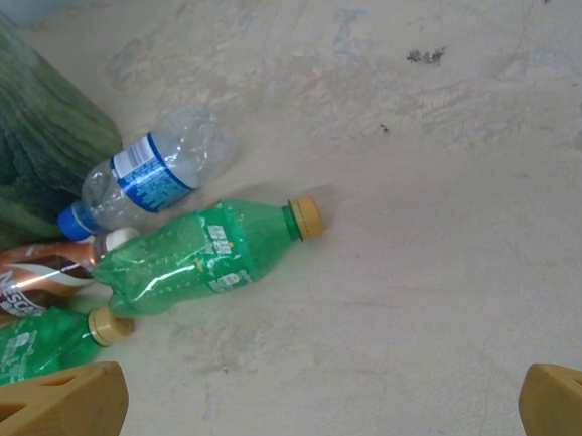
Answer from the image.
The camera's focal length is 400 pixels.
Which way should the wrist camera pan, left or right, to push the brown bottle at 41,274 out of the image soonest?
Right.
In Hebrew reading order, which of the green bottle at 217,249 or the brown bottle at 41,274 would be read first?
The green bottle.
